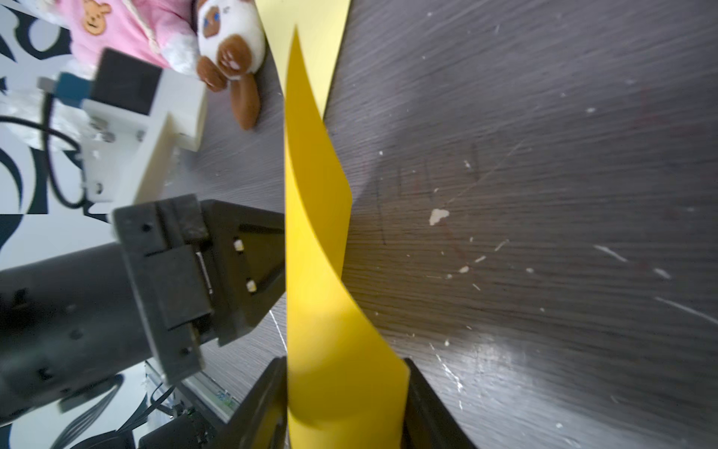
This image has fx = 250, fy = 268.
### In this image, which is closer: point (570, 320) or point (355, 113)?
point (570, 320)

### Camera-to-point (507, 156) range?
4.4 in

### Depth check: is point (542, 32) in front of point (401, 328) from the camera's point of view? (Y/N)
Y

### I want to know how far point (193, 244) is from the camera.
4.3 in

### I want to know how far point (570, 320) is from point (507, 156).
2.7 in

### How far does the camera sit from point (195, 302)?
3.9 in

